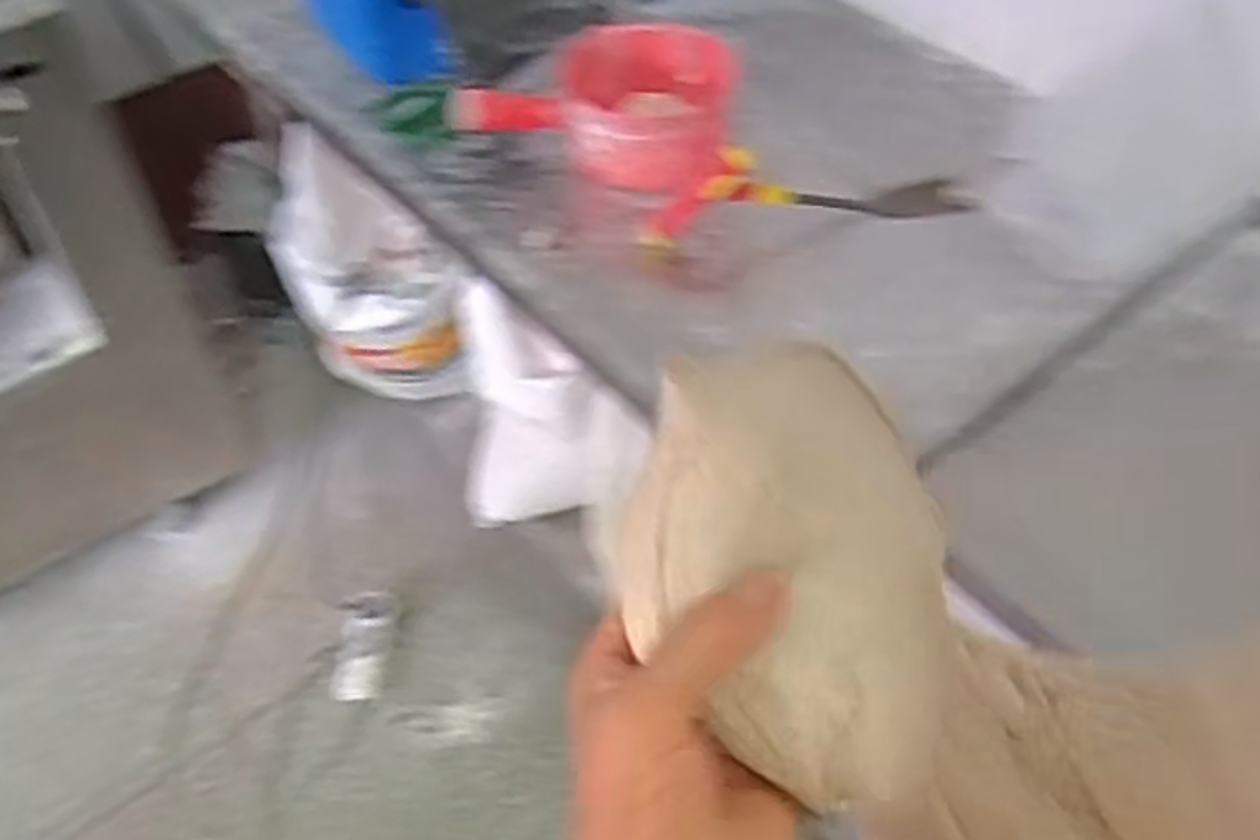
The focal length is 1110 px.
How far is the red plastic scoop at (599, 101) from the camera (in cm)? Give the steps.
Opposite edges: (451, 101), (730, 137)
Physical span: about 28.9 cm
Span in the image = sqrt((730 - 451)^2 + (137 - 101)^2) = 281 px
Depth = focal length * physical span / span in the image = 1110 * 28.9 / 281 = 114.2 cm
